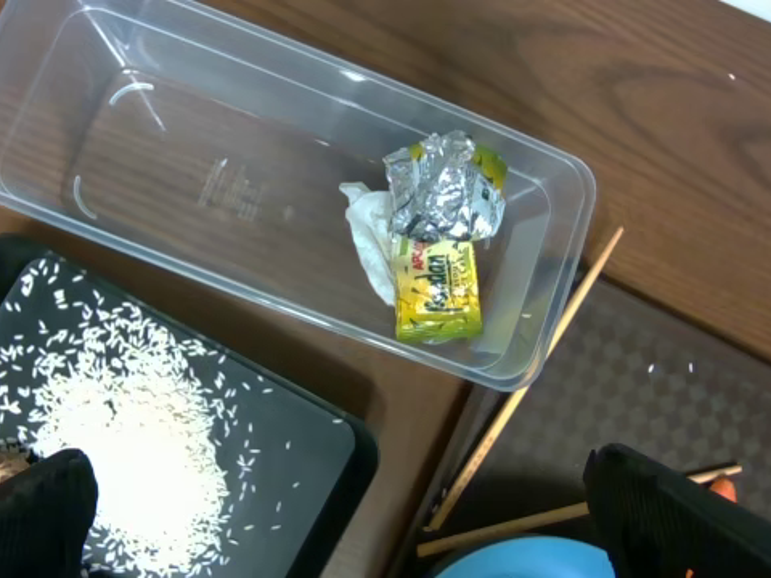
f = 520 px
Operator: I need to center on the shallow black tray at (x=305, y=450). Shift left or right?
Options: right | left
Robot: left
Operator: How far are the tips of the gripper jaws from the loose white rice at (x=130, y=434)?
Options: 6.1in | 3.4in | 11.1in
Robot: 11.1in
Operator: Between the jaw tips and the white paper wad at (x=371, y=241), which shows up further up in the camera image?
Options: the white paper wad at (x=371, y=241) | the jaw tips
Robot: the white paper wad at (x=371, y=241)
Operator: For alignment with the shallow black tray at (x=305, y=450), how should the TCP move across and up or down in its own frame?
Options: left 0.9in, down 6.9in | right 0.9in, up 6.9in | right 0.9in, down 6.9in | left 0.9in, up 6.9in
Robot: left 0.9in, down 6.9in
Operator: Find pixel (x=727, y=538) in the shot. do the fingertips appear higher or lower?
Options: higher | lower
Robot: higher
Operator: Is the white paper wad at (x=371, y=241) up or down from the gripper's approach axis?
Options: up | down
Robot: down
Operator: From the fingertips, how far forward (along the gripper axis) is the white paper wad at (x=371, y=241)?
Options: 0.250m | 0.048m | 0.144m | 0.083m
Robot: 0.250m
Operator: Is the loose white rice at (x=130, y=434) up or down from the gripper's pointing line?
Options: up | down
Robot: down
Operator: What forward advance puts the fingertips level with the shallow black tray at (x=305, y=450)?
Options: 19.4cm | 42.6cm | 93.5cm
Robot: 19.4cm
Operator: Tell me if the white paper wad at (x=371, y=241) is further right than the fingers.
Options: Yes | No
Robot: Yes
